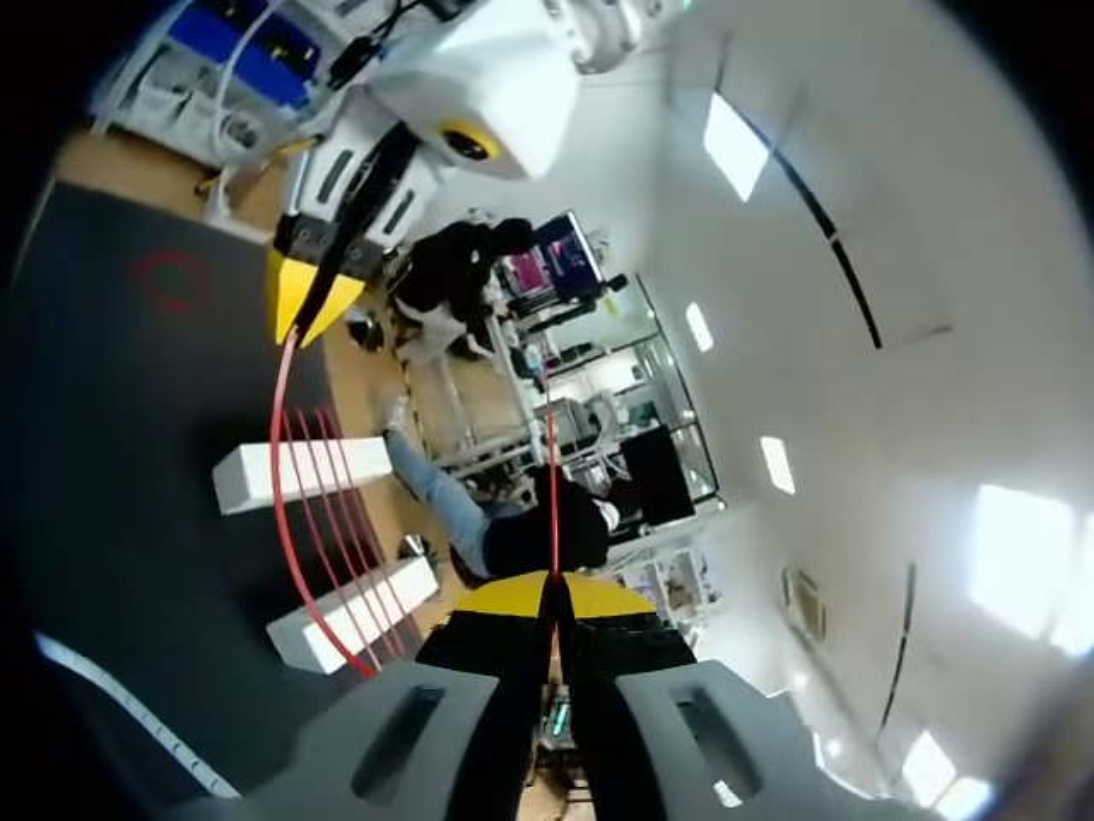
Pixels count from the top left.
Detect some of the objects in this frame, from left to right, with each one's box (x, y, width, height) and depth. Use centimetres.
white rectangular block: [267, 558, 171, 116], 37.9 cm
computer monitor: [535, 210, 68, 91], 237.6 cm
black monitor: [621, 426, 73, 99], 221.3 cm

